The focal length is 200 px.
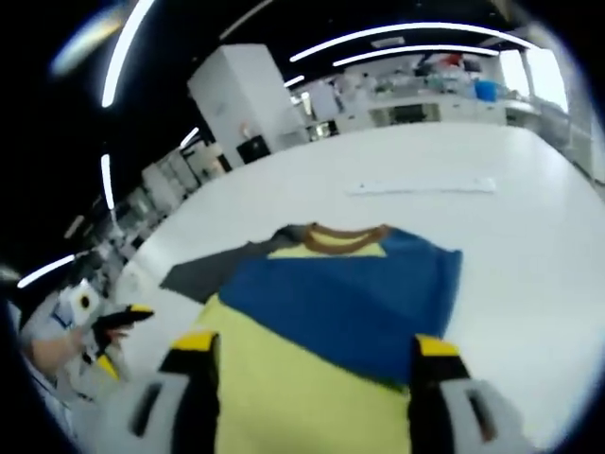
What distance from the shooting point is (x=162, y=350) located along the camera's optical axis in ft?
0.805

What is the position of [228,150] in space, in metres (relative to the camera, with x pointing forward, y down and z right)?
(2.604, -1.446, -1.283)

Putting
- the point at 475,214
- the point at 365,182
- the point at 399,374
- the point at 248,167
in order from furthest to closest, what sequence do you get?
the point at 248,167
the point at 365,182
the point at 475,214
the point at 399,374

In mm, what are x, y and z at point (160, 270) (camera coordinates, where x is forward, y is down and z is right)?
(519, 84, -509)

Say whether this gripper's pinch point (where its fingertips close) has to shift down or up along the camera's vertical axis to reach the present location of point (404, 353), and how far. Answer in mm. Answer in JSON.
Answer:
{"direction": "down", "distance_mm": 35}

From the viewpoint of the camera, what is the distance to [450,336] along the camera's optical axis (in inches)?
5.21

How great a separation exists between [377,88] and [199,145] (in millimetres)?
4775

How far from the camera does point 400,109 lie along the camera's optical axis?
7.235 feet

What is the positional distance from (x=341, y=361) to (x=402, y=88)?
12.656 feet

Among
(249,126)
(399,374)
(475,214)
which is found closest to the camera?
(399,374)

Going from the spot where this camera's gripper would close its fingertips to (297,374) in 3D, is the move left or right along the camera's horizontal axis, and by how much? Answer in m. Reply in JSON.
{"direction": "left", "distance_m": 0.025}

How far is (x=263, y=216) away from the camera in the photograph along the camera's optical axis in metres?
0.467

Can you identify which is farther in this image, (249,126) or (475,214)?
(249,126)

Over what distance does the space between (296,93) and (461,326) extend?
5.839 metres

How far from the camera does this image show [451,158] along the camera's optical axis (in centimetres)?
35.2

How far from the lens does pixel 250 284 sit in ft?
0.916

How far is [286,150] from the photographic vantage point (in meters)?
1.053

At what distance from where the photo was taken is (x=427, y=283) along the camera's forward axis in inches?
6.84

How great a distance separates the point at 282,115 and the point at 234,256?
2834mm

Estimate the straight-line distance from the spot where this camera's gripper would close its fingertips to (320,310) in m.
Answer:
0.076

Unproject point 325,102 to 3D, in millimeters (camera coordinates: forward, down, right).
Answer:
(1833, -1624, 158)

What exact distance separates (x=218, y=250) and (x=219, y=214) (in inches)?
10.31

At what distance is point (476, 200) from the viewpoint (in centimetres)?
23.0

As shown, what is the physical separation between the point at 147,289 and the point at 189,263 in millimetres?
220

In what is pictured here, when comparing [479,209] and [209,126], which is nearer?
[479,209]

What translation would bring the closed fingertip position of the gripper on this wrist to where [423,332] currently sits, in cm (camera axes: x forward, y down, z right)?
(1.1, 2.0, 8.4)

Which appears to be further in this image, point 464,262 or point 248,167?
point 248,167
